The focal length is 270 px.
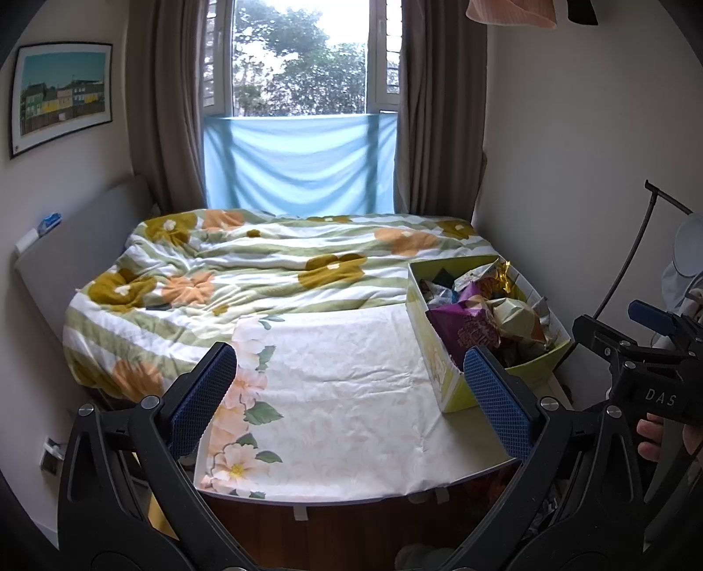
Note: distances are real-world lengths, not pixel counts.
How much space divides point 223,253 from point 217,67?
47.51 inches

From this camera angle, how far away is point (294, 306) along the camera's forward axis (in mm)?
979

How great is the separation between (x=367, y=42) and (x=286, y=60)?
51.2 cm

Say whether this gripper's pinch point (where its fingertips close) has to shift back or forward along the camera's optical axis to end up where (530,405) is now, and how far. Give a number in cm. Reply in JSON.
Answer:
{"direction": "back", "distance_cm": 5.9}

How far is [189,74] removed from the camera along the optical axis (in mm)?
1029

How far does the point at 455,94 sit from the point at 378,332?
1427 millimetres

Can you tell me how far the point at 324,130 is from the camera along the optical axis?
1505 mm

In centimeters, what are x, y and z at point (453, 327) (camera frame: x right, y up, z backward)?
(16.8, -9.6, -41.7)

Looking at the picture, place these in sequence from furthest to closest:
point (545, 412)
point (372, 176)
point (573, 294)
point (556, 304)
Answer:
point (372, 176)
point (556, 304)
point (573, 294)
point (545, 412)

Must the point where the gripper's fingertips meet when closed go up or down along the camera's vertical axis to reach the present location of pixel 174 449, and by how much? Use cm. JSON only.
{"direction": "down", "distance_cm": 2.6}

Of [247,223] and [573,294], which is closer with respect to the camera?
[573,294]

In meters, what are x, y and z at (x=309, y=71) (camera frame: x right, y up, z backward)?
(-0.263, 1.221, -1.329)

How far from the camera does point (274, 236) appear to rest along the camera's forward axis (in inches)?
53.72

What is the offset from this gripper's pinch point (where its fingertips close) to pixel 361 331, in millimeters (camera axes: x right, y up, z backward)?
(23, -112, -498)

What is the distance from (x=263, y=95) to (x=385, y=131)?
80.9 cm

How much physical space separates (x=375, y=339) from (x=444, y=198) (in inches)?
53.02

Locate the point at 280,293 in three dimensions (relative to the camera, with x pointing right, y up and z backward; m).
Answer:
(-0.286, -0.095, -1.054)

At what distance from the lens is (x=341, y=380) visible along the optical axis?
0.509 meters

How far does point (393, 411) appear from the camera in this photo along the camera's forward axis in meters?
0.446

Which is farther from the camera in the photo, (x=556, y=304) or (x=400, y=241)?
(x=400, y=241)

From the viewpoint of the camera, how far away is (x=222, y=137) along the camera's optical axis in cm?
141.1

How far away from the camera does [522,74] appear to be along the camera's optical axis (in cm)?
87.8

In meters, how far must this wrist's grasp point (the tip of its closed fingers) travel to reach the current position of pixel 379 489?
0.361

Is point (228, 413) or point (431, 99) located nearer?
point (228, 413)

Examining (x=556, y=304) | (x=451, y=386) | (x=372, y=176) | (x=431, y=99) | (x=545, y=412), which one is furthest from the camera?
(x=372, y=176)

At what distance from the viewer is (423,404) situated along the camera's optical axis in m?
0.456

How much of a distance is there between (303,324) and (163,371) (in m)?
0.567
